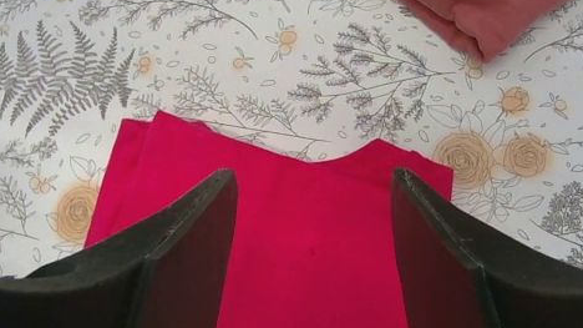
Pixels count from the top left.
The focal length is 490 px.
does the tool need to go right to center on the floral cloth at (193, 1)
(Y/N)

N

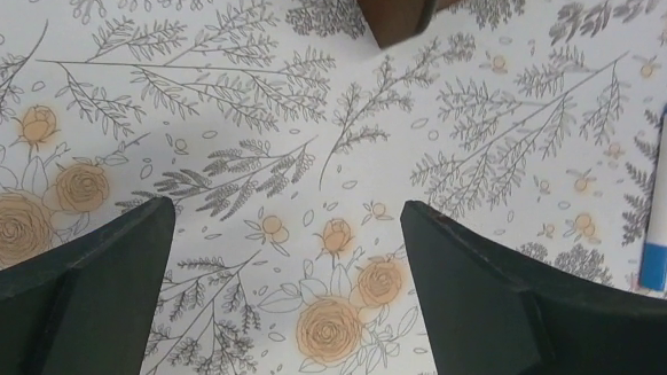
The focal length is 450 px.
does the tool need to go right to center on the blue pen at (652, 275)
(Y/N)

Y

